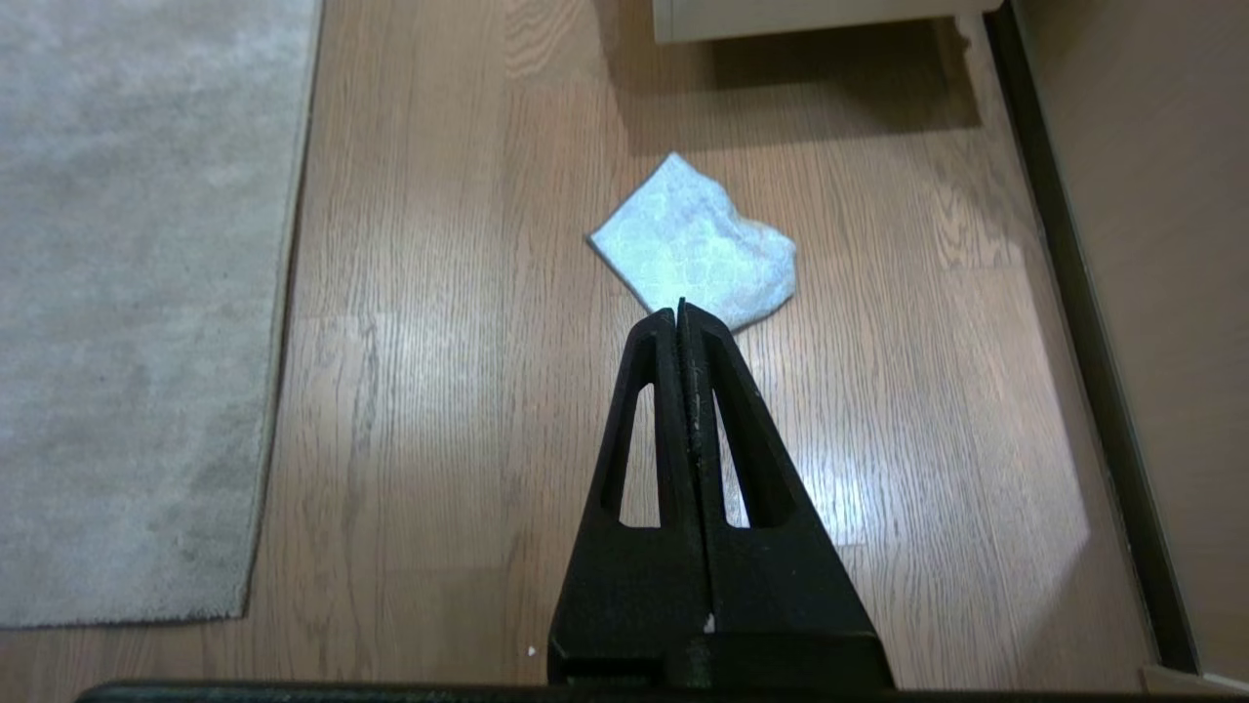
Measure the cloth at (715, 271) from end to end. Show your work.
Real size ≈ 21.7 cm
Endpoints: (634, 192), (762, 317)
Size in pixels = √((762 - 634)² + (317 - 192)²) = 179 px
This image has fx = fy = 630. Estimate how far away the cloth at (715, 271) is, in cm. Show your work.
Depth = focal length · real size / size in pixels = 630 · 21.7 / 179 = 76.4 cm
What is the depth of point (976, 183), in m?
0.757
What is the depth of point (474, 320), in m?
0.746
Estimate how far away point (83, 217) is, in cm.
82.2
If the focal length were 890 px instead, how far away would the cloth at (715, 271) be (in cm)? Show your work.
Depth = focal length · real size / size in pixels = 890 · 21.7 / 179 = 107.9 cm
